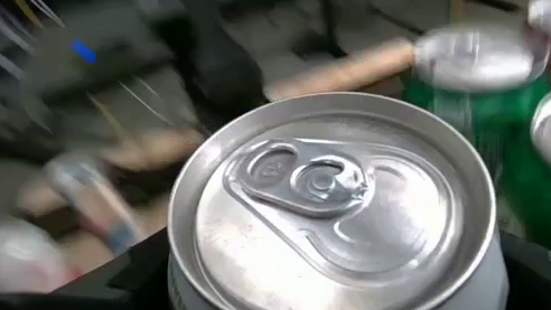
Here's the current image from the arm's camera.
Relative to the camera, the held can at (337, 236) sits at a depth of 71 millimetres.
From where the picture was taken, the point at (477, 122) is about 140 millimetres away.
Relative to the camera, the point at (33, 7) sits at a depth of 2398 millimetres.
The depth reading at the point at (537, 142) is 110 millimetres.
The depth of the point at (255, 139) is 90 millimetres.
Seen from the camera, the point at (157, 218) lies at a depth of 516 millimetres.
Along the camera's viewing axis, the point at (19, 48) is 2282 millimetres out.
